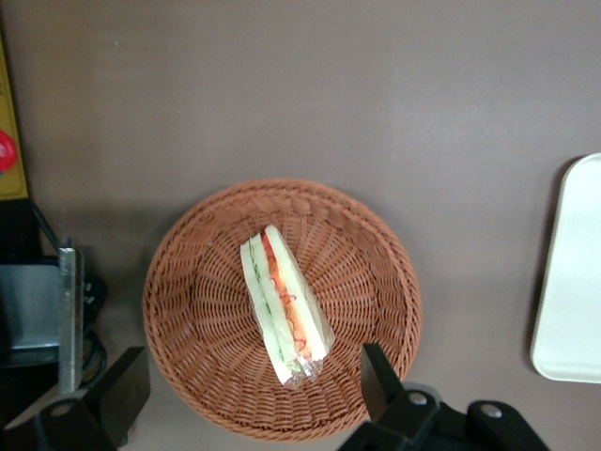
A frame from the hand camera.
### Estimate the camera's range to the cream tray seen at (573, 273). Report lengths in cm.
About 41.1 centimetres from the camera.

### Estimate the camera's range to the sandwich seen at (282, 304). Report lengths in cm.
About 33.2 centimetres from the camera.

### Estimate the camera's range to the point at (206, 101). Report lengths in cm.
About 39.5 centimetres from the camera.

### Estimate the camera's range to the point at (115, 235). Report lengths in cm.
About 42.5 centimetres from the camera.

### Estimate the camera's range to the reddish-brown woven basket seen at (197, 320). Report lengths in cm.
About 43.0 centimetres from the camera.

### Estimate the camera's range to the point at (238, 67). Report lengths in cm.
About 38.7 centimetres from the camera.

